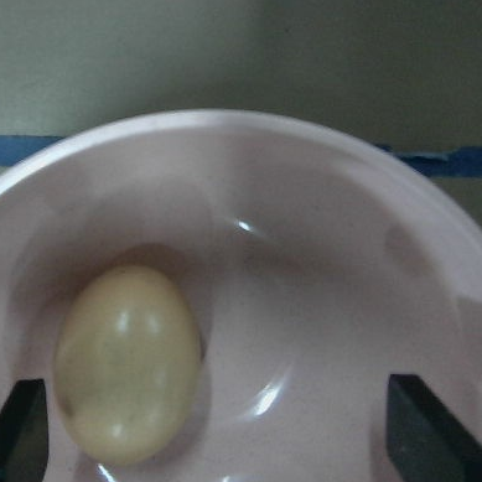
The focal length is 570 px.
Centering the claw on the pink bowl @ (x=331, y=273) means moving it 3.7 centimeters right and 3.0 centimeters up.
Measured along the approach axis, the fingertips are short of the pink bowl @ (x=331, y=273) by 1.7 centimeters.
